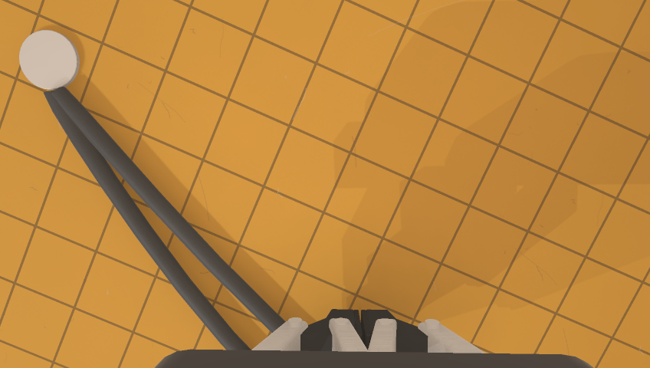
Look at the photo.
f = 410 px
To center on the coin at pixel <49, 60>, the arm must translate left.
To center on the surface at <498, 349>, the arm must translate right.
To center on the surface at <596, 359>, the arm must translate right.
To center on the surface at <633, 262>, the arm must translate right.
